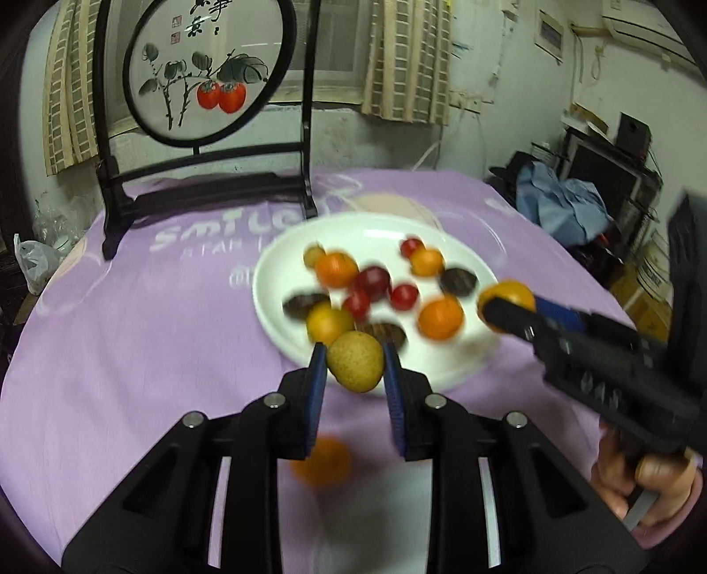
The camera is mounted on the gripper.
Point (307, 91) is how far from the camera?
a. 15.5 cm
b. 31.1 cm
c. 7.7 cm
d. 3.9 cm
b
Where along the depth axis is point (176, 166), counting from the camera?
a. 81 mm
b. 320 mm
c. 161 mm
b
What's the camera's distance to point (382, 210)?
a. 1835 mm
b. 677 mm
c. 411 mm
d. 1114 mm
c
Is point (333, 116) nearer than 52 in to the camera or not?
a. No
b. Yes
b
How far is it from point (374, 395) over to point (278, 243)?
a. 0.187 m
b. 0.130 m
a
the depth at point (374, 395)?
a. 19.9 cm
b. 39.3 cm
a
